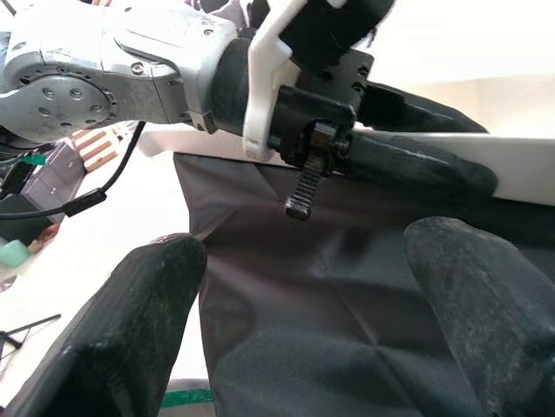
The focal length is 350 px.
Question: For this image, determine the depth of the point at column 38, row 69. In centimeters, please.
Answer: 16.0 centimeters

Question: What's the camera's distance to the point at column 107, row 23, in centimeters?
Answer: 16.3 centimeters

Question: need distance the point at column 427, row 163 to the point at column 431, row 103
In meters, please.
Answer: 0.040 meters

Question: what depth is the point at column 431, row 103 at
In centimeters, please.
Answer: 16.0 centimeters

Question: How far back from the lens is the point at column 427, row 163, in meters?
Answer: 0.137 meters

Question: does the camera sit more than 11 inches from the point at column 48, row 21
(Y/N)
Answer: N

